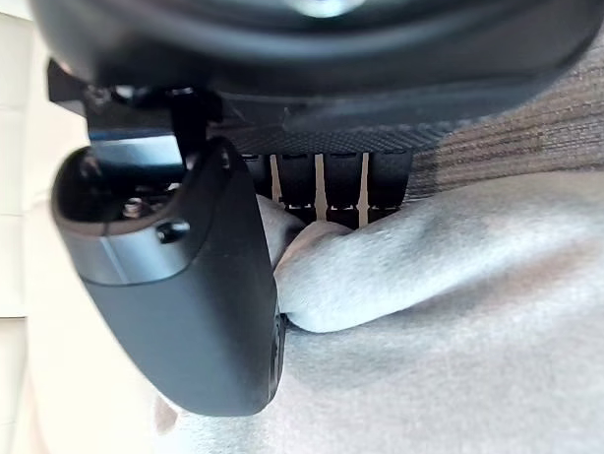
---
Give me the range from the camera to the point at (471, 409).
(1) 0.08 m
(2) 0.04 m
1
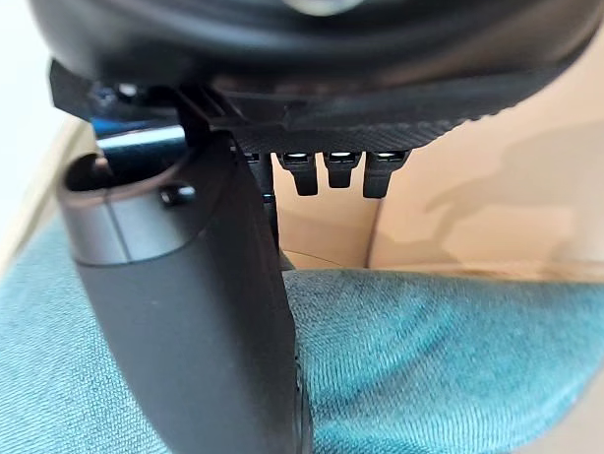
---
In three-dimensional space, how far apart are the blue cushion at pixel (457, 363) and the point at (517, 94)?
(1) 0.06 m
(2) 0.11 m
2
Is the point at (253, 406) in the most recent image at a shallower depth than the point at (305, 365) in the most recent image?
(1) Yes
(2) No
1
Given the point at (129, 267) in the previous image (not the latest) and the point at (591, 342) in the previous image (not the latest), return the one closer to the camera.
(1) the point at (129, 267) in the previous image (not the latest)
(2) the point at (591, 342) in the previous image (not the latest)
1
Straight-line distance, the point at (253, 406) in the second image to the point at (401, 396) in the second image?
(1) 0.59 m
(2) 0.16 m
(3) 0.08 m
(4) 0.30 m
3
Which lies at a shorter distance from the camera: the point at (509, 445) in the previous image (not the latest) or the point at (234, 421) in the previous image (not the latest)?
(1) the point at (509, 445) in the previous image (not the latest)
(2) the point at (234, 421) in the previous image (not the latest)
1
